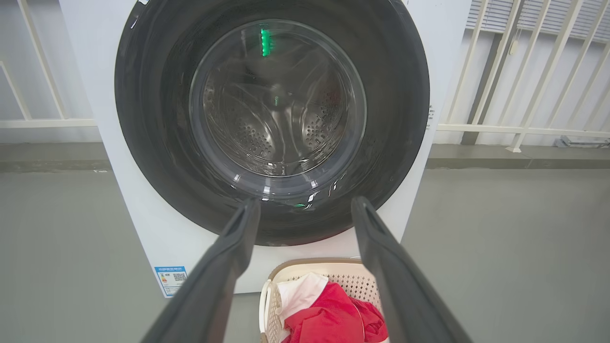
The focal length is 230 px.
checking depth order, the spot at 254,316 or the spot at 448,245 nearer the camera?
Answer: the spot at 254,316
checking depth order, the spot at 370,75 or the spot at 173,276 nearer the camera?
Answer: the spot at 370,75
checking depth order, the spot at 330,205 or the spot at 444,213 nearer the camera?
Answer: the spot at 330,205
